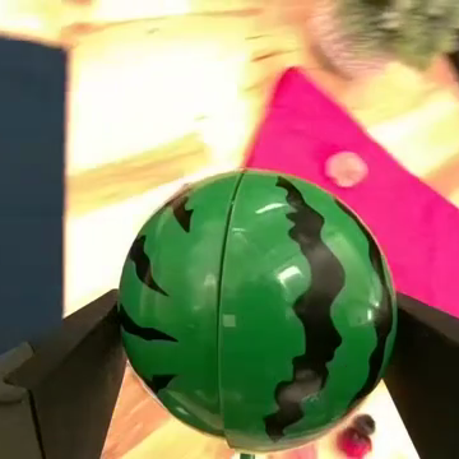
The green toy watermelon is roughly 2.1 in across.
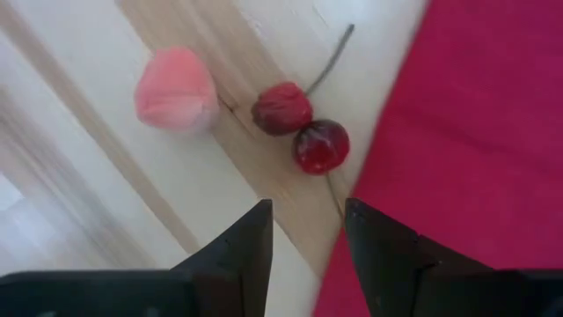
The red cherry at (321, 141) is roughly 0.8 in across.
